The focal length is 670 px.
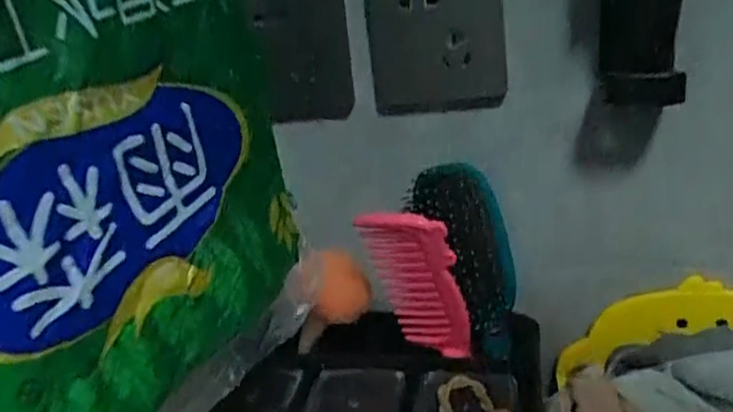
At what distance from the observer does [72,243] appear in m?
0.258

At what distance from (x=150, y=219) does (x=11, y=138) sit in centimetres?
7.3

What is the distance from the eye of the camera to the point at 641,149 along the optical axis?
16.38 inches

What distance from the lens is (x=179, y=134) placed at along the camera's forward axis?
1.031ft

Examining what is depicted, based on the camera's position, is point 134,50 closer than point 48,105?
No

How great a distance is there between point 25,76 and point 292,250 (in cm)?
18.6

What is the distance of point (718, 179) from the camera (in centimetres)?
43.7

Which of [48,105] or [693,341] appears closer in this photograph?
[48,105]

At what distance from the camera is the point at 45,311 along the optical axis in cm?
24.6

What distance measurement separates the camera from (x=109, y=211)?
276 mm

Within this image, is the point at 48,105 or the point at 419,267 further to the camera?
the point at 419,267

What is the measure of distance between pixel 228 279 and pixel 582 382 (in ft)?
0.755

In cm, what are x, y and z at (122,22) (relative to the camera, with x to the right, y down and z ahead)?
(-10.5, -7.9, 28.8)

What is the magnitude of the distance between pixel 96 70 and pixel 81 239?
0.070 m

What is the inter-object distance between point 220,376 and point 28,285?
115mm

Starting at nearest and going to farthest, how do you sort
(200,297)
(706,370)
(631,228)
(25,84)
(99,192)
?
1. (25,84)
2. (99,192)
3. (200,297)
4. (706,370)
5. (631,228)

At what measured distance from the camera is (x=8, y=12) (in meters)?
0.240

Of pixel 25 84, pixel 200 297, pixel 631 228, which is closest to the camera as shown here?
pixel 25 84

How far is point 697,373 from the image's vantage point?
387 mm

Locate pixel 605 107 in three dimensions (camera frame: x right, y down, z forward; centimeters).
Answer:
(13.7, -5.6, 38.4)

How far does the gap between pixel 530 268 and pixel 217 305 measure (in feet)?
0.787

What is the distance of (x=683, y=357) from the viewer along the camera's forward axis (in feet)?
1.295

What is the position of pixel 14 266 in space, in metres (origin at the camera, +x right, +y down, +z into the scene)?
(-0.124, 0.021, 0.236)
